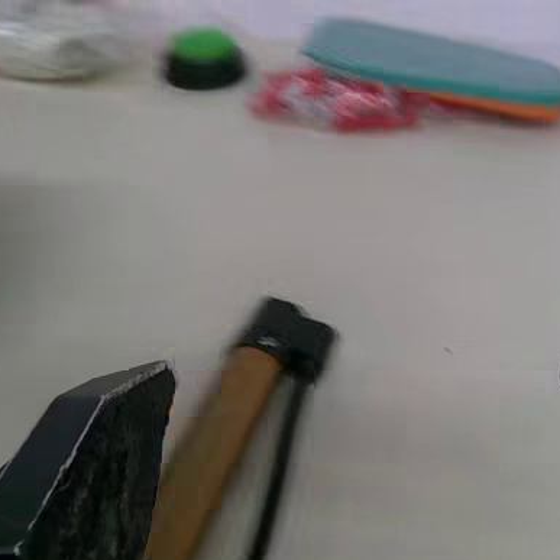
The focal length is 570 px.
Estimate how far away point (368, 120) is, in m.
0.482
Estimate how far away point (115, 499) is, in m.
0.074
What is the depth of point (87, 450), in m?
0.067
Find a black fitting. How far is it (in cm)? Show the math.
Position in the image: (300, 340)
Edge pixels: (253, 318), (326, 357)
Span in pixels = sqrt((326 - 253)**2 + (357 - 318)**2) = 83 px
Actual span ~ 4.5 cm
Depth = focal length * actual span / span in pixels = 570 * 4.5 / 83 = 30.9 cm
